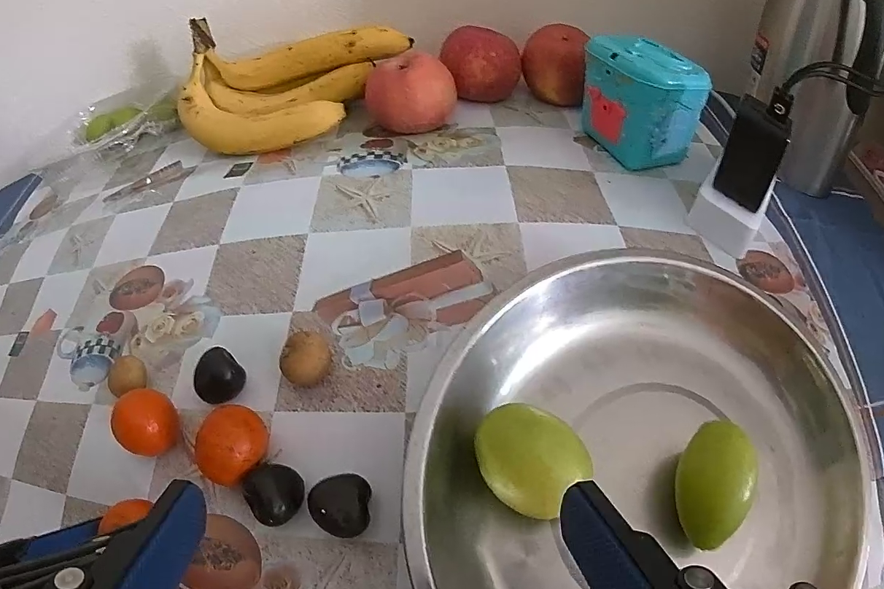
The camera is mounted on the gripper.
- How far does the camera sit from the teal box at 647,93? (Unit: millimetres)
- 214 millimetres.
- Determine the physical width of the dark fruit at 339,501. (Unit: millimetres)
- 24 millimetres.
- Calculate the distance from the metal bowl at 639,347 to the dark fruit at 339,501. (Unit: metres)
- 0.163 metres.
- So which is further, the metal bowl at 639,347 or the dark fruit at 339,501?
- The metal bowl.
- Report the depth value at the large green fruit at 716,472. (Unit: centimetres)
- 13.6 centimetres.
